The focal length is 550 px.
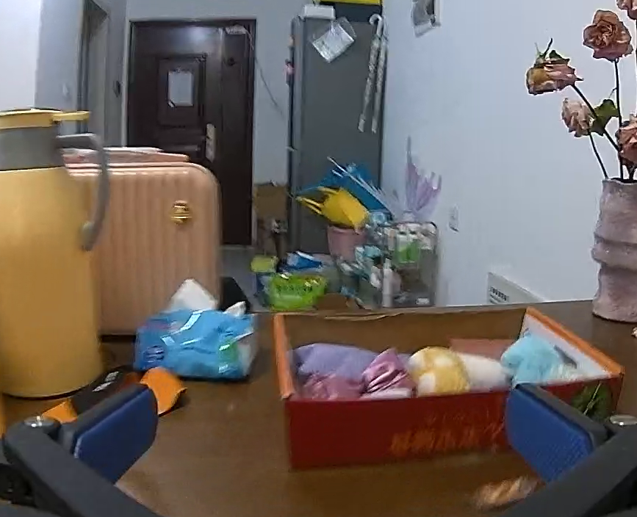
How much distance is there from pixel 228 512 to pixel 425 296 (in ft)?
7.104

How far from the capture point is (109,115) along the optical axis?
14.053 feet

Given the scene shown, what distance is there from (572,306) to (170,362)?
71.4 cm

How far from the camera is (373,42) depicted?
3.201 m

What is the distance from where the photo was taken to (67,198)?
550 mm

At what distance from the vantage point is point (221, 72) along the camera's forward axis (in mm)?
4769

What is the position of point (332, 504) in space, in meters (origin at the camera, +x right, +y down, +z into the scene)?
(0.010, 0.194, 0.404)

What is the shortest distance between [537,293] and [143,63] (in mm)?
4269

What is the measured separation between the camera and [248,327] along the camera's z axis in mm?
644

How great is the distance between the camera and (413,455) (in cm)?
45.9

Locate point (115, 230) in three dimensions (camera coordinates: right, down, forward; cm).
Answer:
(-26.6, -3.7, 68.7)

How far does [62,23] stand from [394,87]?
2.051 metres

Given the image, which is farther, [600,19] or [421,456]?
[600,19]

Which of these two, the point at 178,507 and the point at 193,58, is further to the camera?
the point at 193,58

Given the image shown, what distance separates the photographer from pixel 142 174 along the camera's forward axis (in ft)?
2.240

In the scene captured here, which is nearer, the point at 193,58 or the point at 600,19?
the point at 600,19

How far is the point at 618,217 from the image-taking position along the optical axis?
2.664ft

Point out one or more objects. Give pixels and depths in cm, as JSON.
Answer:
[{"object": "purple cloth", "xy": [329, 358], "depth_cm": 59.8}, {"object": "yellow thermos", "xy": [35, 255], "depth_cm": 52.1}, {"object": "yellow-and-white plush", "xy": [443, 369], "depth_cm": 53.0}, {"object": "red cardboard box", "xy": [402, 435], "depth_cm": 45.1}, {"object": "light blue plush", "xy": [538, 358], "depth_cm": 55.8}]
